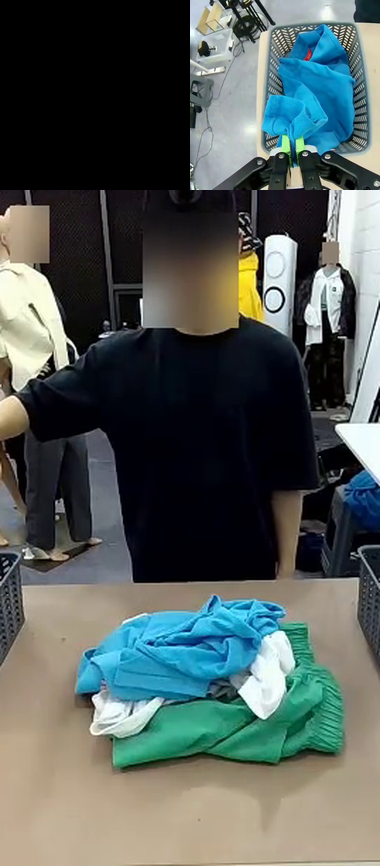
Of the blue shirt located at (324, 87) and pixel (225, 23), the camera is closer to the blue shirt located at (324, 87).
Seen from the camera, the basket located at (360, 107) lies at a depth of 1.0 feet.
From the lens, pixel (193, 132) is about 5.1 feet away.
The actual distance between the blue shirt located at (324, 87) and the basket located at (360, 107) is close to 0.3 feet.
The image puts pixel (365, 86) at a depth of 0.9 feet.
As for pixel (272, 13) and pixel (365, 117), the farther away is pixel (272, 13).
